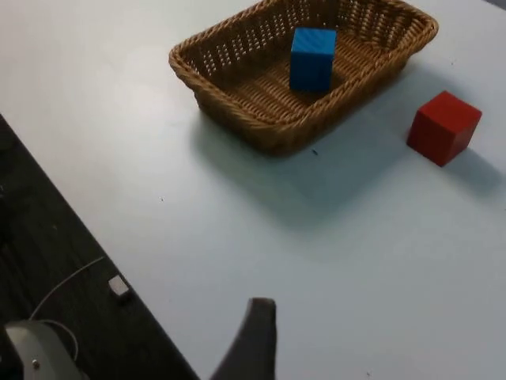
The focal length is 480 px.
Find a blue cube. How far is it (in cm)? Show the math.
Pixel: (312, 58)
Endpoints: (309, 92), (315, 28)
Span in pixels = sqrt((315 - 309)^2 + (92 - 28)^2) = 64 px
True span: about 7.5 cm
Depth = focal length * true span / span in pixels = 480 * 7.5 / 64 = 56.2 cm
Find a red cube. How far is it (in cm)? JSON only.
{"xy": [443, 127], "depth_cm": 50.4}
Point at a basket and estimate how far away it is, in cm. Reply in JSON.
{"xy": [230, 115], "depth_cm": 50.2}
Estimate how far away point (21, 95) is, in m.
0.619
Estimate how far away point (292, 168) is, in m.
0.537
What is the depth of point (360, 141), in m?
0.563
